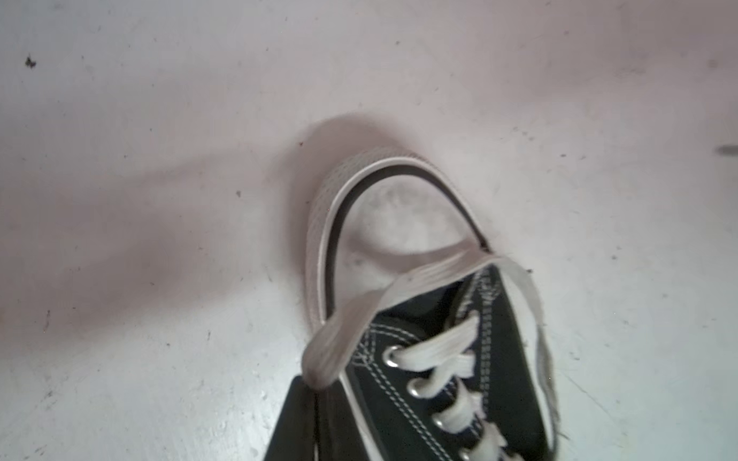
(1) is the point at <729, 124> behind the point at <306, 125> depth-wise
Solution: yes
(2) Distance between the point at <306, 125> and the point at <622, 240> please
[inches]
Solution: 7.7in
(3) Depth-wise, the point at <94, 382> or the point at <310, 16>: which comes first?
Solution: the point at <94, 382>
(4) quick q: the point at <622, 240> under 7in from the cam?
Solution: no
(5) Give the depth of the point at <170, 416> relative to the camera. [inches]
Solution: 5.8in
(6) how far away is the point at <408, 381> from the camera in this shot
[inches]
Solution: 5.7in
